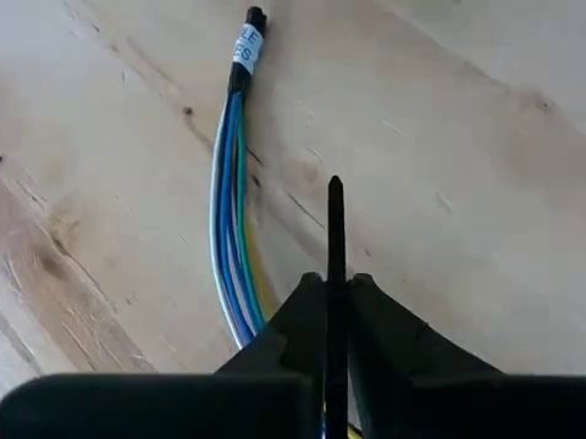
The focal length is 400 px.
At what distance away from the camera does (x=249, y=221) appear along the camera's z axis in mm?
164

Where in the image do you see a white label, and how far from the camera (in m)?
[250,45], 0.167 m

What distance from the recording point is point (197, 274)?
0.549 feet

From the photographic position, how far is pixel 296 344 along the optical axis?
6.5 cm

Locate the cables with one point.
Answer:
(230,232)

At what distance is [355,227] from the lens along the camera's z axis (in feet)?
0.498

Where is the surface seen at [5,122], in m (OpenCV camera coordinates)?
(-0.152, -0.051, 0.209)

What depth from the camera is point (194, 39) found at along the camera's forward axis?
18.3cm

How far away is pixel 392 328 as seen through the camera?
7.1 centimetres

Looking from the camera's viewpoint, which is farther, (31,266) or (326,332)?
(31,266)

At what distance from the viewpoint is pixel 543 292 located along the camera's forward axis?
5.18 inches

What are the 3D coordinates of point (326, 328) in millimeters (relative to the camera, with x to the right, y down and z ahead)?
(6, 20, 73)

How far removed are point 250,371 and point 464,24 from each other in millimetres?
152

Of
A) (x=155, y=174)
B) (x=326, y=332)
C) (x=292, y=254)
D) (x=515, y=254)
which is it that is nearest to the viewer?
(x=326, y=332)

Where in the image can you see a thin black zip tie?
(335,232)

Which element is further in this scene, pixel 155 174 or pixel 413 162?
pixel 155 174

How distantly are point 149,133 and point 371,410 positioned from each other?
0.155 m

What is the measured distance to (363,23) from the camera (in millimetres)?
161

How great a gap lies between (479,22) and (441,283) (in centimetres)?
10.0

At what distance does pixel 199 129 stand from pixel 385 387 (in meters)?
0.141
